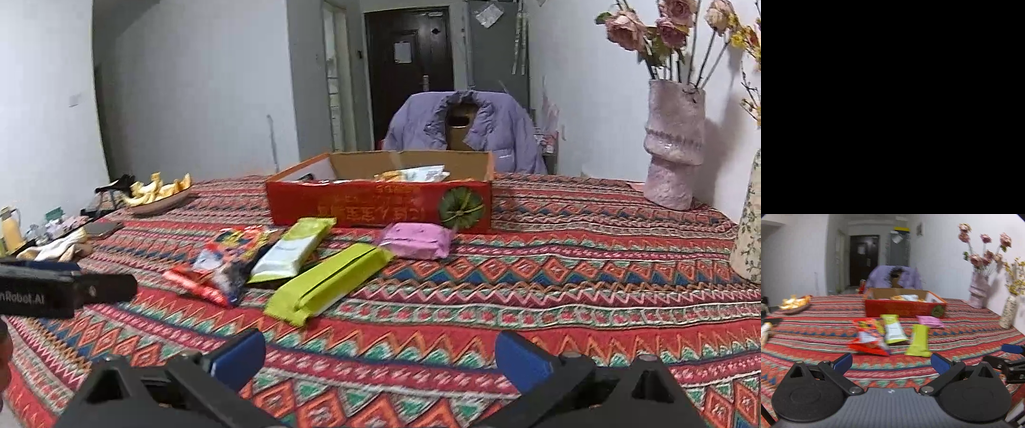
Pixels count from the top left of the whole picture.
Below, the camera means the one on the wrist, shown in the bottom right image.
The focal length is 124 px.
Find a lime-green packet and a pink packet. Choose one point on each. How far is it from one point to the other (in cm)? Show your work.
Lime-green packet: at (918, 341), depth ≈ 30.8 cm
Pink packet: at (930, 322), depth ≈ 41.4 cm
Difference across the image ≈ 8.2 cm
Depth difference = 41.4 - 30.8 = 10.6 cm
Total distance = √(difference across the image² + depth difference²) = √(8.2² + 10.6²) = 13.4 cm
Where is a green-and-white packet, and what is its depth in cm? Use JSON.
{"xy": [894, 329], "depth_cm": 35.7}
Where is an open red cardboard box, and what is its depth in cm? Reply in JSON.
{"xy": [904, 310], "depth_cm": 46.0}
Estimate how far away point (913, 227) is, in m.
2.219
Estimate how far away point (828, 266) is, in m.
2.438
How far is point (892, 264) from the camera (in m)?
2.888
